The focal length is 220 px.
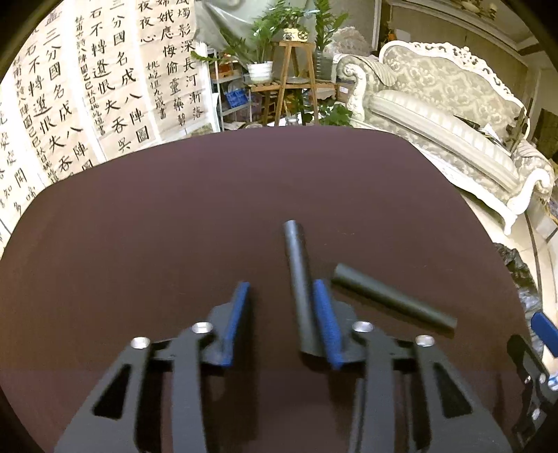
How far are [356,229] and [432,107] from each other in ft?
5.249

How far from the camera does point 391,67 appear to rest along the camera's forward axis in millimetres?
1331

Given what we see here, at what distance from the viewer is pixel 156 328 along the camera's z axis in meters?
0.106

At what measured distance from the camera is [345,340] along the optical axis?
0.235 feet

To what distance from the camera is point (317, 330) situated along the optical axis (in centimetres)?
10.5

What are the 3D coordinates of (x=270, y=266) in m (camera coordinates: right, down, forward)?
(-0.008, 0.021, 0.137)

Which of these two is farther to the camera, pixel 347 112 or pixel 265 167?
pixel 347 112

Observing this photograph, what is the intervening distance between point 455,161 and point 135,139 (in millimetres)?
1883

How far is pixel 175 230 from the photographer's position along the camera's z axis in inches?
6.14

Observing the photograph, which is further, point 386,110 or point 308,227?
point 386,110

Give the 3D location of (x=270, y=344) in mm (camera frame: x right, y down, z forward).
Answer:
(-6, 60, 106)

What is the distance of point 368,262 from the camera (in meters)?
0.139

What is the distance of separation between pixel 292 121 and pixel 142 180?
1.342 m

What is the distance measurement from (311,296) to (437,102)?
6.934ft

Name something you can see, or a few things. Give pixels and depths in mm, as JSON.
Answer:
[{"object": "short tube", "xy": [392, 301], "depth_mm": 116}, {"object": "brown table", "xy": [174, 227], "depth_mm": 158}, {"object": "long tube", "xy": [299, 286], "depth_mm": 123}]

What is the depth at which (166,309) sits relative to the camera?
115mm

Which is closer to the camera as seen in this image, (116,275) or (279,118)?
(116,275)

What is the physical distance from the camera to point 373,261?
5.49 inches
